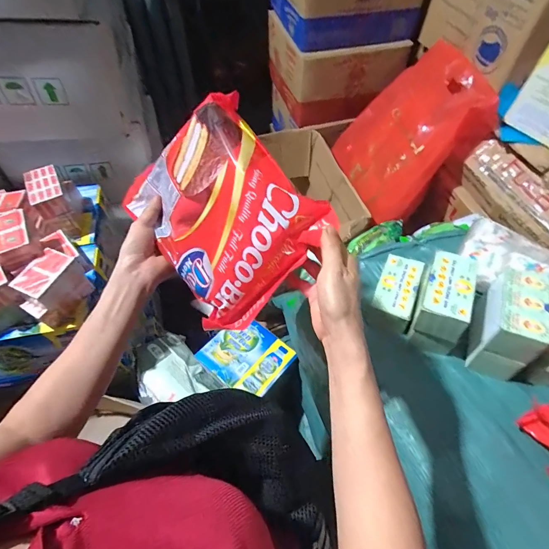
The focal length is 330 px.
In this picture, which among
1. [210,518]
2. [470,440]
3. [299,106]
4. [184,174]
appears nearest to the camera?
[210,518]

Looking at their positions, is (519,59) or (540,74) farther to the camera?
(519,59)

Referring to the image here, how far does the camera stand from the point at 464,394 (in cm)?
57.5

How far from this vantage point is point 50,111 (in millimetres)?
876

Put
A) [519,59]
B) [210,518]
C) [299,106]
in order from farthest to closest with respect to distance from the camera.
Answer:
[299,106], [519,59], [210,518]

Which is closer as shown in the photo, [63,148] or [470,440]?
[470,440]

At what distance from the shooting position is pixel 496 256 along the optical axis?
2.203 feet

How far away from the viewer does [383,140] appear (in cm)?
101.8

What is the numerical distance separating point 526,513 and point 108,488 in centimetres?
59.0

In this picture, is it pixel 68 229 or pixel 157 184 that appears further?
pixel 68 229

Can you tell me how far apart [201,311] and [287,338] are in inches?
18.74

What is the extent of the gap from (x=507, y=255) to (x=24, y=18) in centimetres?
114.9

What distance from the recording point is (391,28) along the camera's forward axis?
1062mm

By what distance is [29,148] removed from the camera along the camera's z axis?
3.215 feet

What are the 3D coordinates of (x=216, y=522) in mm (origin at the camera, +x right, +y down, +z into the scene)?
(-40, 171, 224)

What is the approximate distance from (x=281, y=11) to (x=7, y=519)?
1422 mm

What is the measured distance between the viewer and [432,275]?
0.574 metres

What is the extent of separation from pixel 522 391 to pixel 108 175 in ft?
4.140

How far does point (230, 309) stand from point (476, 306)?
519 mm

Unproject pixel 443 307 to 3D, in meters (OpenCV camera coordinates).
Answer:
(0.274, 0.054, 0.534)

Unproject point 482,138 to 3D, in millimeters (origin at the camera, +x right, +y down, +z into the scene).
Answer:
(532, -348, 848)

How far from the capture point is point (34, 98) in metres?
0.847

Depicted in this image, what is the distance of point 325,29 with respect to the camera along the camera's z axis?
1.038 m
